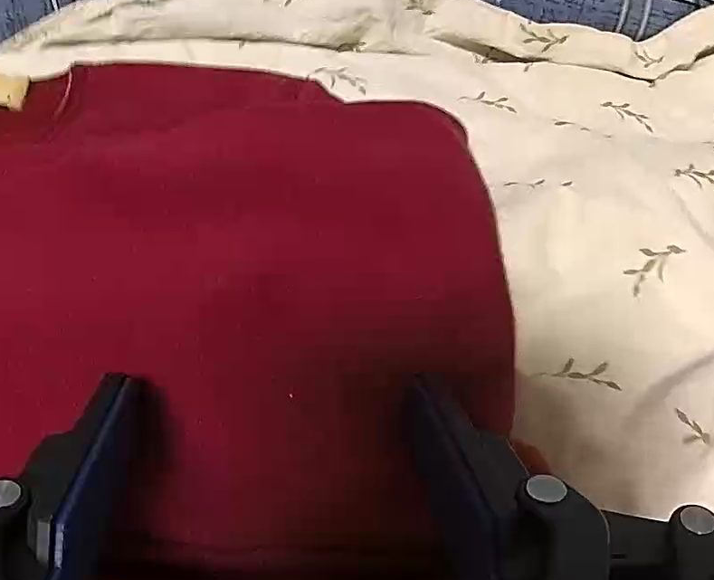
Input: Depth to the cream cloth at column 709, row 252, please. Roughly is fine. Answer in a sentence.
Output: The cream cloth at column 709, row 252 has a depth from the camera of 6 inches.
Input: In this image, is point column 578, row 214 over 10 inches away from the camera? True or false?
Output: false
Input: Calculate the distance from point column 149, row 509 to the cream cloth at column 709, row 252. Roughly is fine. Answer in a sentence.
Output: The distance separating point column 149, row 509 and the cream cloth at column 709, row 252 is roughly 7 inches.
